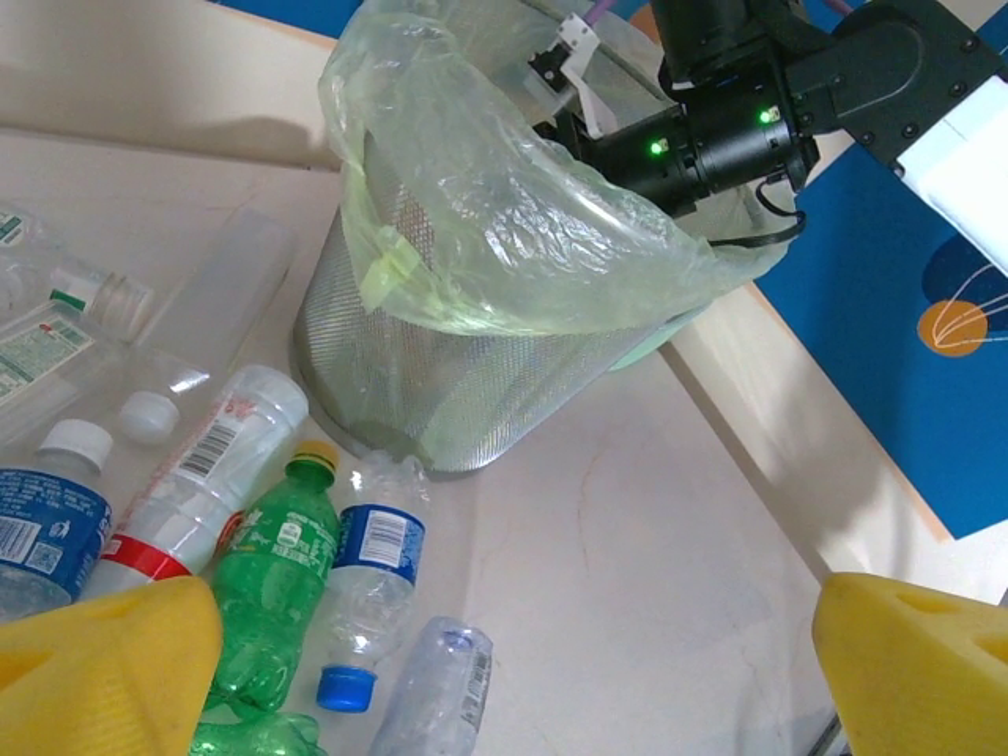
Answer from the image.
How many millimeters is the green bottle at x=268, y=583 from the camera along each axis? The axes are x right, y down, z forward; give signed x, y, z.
(-126, 110, 329)
